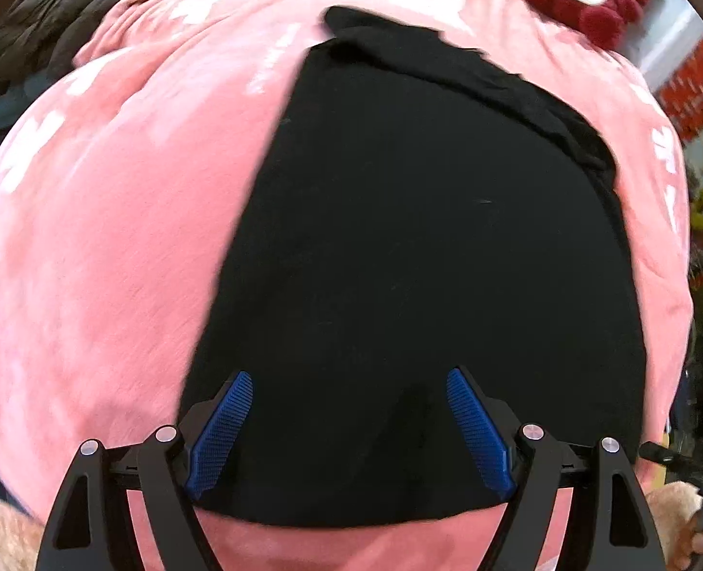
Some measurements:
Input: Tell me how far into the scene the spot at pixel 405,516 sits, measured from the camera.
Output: approx. 4.6 in
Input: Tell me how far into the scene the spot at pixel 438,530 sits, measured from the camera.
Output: approx. 4.7 in
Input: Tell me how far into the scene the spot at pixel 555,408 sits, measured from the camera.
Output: approx. 5.8 in
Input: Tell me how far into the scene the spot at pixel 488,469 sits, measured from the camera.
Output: approx. 2.7 in
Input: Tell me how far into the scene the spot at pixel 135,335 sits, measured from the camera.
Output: approx. 4.8 in
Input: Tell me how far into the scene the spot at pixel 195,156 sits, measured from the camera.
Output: approx. 6.3 in
